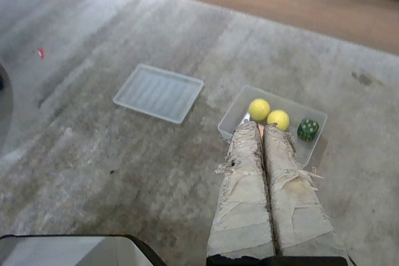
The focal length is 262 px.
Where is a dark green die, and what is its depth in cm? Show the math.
Pixel: (307, 128)
Endpoints: (304, 140), (311, 119)
Size in pixels = √((311 − 304)² + (140 − 119)²) = 22 px
Physical size ≈ 6.2 cm
Depth = focal length × physical size / size in pixels = 262 × 6.2 / 22 = 73.8 cm
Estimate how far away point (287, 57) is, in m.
0.939
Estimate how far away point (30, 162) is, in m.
0.810
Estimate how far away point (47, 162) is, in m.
0.805
